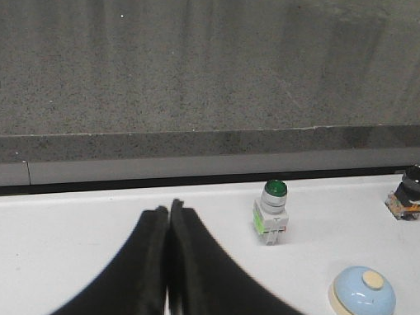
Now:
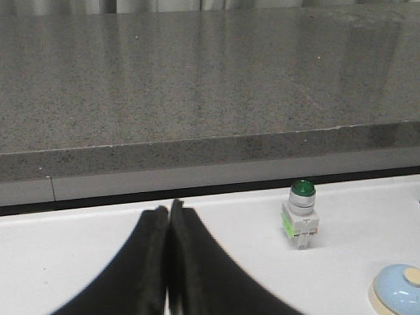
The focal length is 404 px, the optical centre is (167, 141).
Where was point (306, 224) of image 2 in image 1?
[276, 222]
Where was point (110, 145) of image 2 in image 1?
[90, 133]
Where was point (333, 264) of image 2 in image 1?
[298, 260]
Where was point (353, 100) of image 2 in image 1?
[331, 99]
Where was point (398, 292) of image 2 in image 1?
[356, 293]
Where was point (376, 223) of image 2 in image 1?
[342, 221]
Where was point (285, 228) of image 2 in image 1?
[256, 224]
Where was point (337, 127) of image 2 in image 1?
[314, 127]
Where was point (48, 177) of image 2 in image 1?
[24, 162]
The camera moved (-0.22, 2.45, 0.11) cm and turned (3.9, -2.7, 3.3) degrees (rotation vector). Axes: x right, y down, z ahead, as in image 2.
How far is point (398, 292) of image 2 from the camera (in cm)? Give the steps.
Same point in image 1: (356, 293)
Lens distortion: small
With the camera's turn undone = (356, 293) rotated by (-3.9, 2.7, -3.3) degrees = (395, 317)
Parallax in y = 317 - 292 = 25 px
Pixels from centre = 317 - 141 = 176 px
Depth = (focal length * move down - pixels from centre * move ahead) / parallax = (404 * 2.45 - 176 * 0.11) / 25 = (989.8 - 19.36) / 25 = 970.44 / 25 = 38.8 cm
